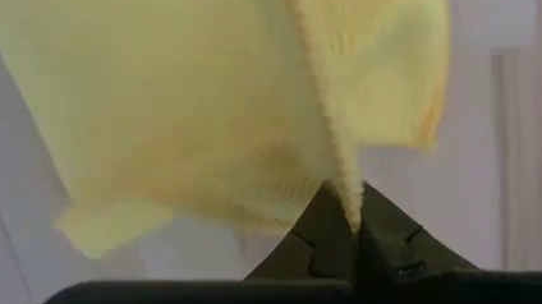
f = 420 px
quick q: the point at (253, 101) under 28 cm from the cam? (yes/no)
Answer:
yes
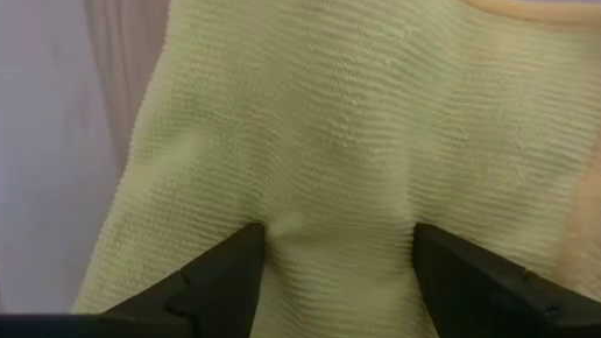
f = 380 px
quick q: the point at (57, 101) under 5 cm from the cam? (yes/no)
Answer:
no
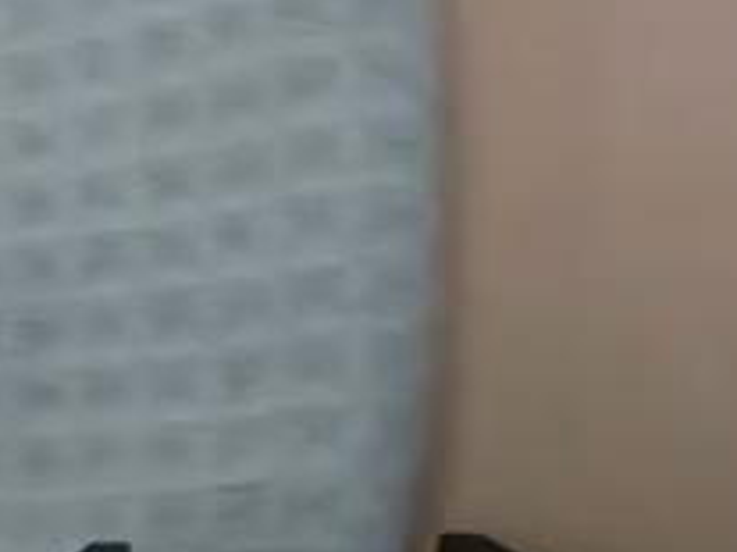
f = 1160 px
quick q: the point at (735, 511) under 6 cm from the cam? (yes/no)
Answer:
no
